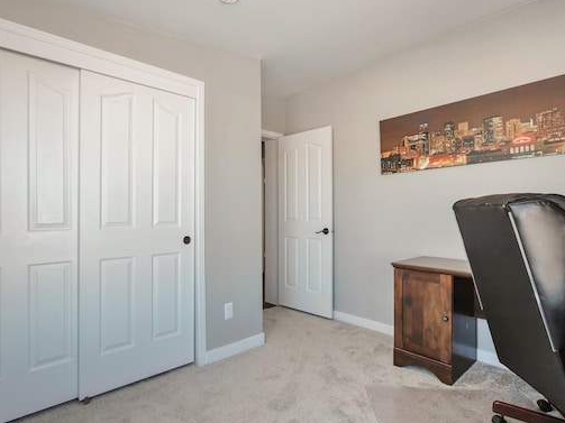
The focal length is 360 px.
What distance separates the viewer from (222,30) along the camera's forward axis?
2.41 metres

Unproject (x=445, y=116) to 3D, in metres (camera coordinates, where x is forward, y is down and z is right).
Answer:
(2.69, -0.71, 1.20)

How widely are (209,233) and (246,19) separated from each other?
1.47m

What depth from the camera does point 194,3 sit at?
210cm

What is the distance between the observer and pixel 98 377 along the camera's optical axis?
6.84 feet

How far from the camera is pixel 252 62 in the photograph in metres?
2.84

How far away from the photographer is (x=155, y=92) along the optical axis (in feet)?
7.54

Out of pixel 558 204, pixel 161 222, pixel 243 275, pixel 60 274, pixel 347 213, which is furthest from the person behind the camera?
pixel 347 213

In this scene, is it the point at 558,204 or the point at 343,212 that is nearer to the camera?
the point at 558,204

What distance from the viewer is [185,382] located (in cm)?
224

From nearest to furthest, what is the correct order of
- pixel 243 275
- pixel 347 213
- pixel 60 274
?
pixel 60 274, pixel 243 275, pixel 347 213

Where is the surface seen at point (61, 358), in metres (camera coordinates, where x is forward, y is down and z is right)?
(1.98, 0.84, -1.27)

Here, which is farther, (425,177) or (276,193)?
(276,193)

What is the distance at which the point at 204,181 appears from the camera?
99.2 inches

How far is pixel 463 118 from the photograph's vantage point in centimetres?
260

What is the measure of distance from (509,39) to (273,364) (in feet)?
8.84

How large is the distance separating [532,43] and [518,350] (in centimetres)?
192

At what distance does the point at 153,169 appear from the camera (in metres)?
2.29

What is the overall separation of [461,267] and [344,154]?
1.52 m

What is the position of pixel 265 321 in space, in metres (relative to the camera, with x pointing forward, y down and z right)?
(3.41, 1.06, -0.17)

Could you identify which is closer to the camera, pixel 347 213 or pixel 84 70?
pixel 84 70

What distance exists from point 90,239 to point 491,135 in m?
2.67

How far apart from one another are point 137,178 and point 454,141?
2.24 meters
